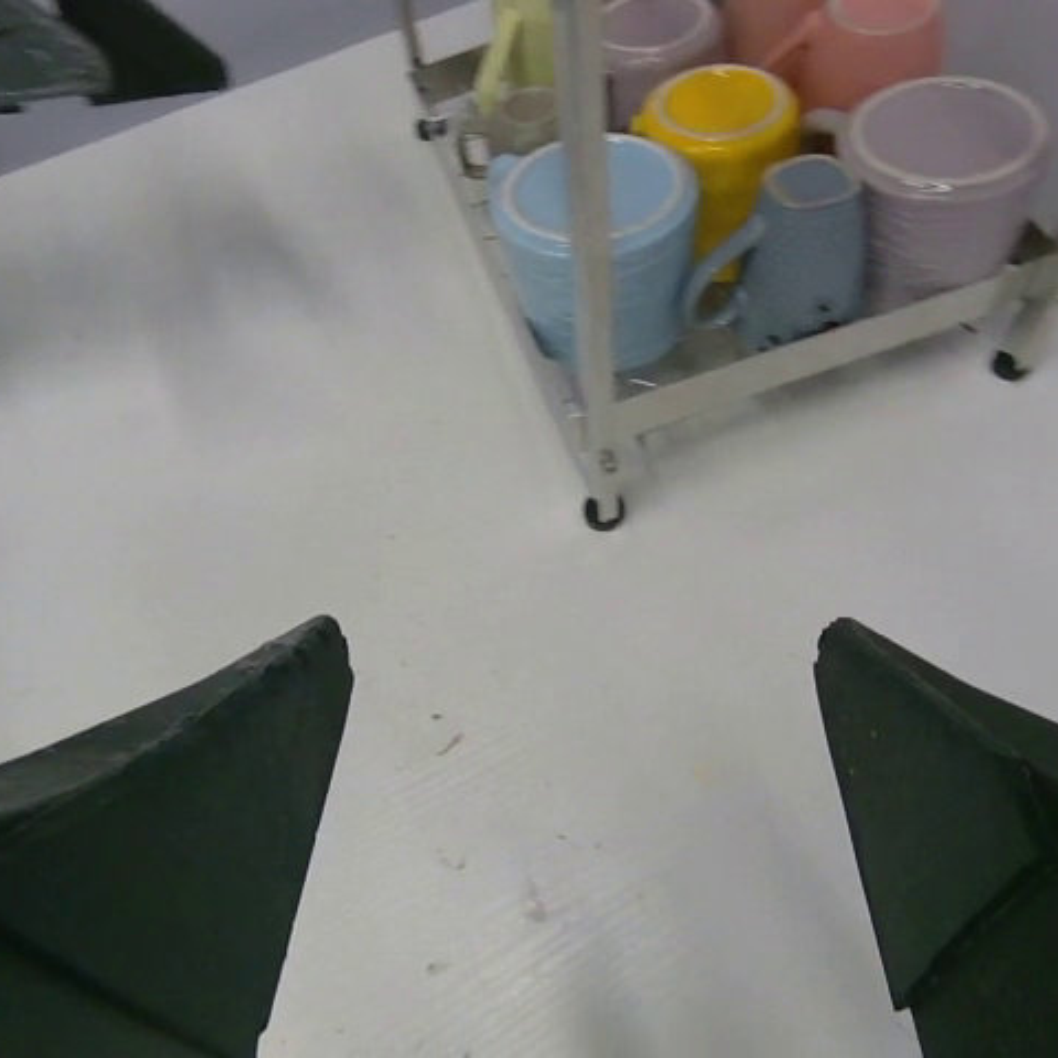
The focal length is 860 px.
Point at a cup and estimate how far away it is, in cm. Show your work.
Pixel: (801, 243)
Edge pixels: (771, 168), (799, 338)
Apparent size = √((799 − 771)² + (338 − 168)²) = 172 px
Physical size ≈ 8.3 cm
Depth = focal length × physical size / apparent size = 860 × 8.3 / 172 = 41.5 cm
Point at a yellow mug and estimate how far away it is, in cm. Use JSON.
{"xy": [728, 115], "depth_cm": 44.5}
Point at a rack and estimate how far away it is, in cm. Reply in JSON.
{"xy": [605, 408], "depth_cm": 39.2}
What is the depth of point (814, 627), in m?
0.435
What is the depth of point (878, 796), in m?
0.119
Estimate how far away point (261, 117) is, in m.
0.698
